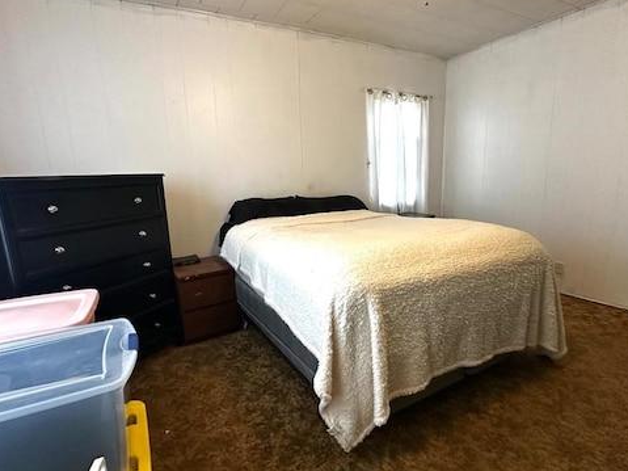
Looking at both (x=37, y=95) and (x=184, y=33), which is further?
(x=184, y=33)

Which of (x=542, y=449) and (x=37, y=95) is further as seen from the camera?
(x=37, y=95)

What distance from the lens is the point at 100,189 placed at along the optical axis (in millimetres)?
1841

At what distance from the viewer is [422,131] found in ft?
12.7

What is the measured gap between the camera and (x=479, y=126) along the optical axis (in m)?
3.70

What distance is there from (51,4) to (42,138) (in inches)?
34.1

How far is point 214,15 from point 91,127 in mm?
1317

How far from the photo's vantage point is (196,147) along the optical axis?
9.07ft

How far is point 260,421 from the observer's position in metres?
1.62

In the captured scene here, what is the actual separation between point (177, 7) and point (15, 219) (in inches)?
77.8

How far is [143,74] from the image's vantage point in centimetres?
251

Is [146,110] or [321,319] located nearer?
[321,319]

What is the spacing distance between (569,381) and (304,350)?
4.90 ft

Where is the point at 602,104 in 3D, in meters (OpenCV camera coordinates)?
(2.34, -1.06, 2.75)

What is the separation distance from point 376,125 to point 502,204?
1.58 m

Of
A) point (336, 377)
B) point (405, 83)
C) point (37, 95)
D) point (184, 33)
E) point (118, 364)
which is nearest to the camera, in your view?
point (118, 364)

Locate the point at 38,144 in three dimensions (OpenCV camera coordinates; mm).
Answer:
(-1866, -611, 2251)

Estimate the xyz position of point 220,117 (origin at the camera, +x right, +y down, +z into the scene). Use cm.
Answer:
(-79, -100, 283)

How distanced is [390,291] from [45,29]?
2.74 m

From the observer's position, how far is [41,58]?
2.21 m

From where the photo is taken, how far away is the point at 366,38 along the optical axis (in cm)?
332

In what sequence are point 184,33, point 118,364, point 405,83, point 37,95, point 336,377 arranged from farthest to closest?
point 405,83 > point 184,33 > point 37,95 > point 336,377 > point 118,364

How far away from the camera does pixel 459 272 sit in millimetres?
1555
